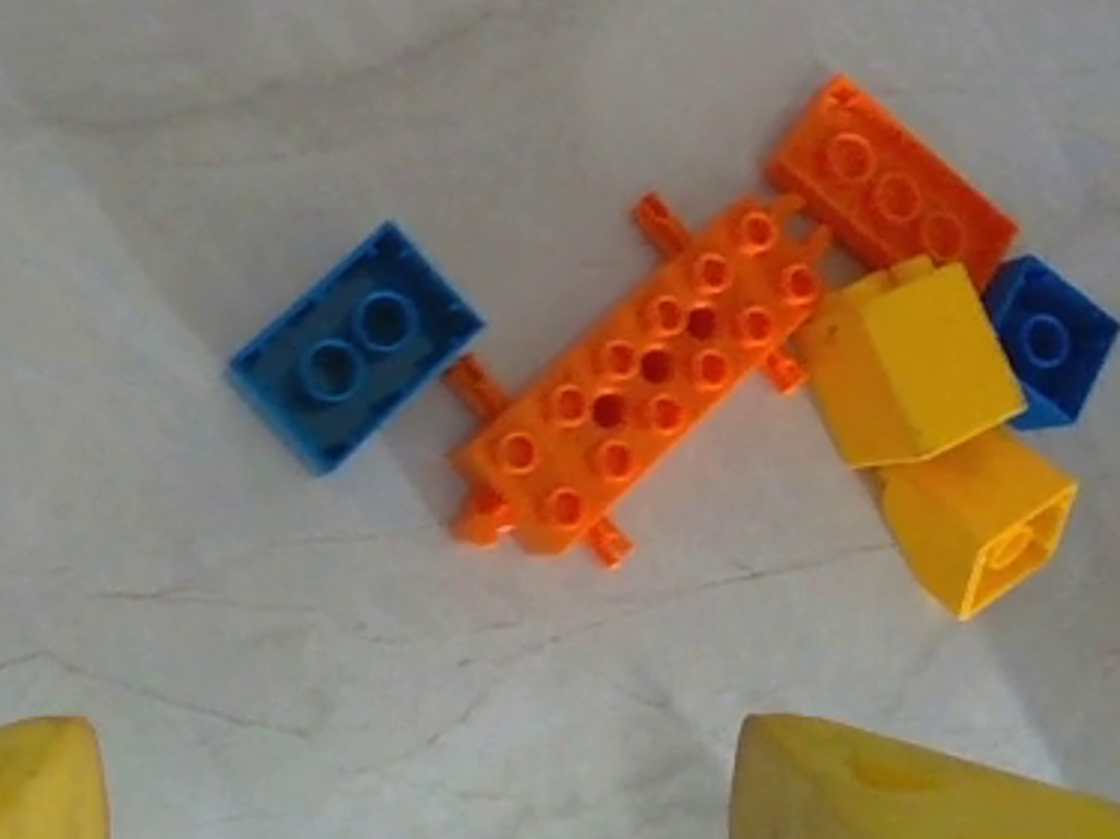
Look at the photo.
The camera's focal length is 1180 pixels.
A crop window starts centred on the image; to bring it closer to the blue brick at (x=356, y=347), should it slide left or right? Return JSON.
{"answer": "left"}
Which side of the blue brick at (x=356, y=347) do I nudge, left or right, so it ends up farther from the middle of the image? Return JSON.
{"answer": "right"}
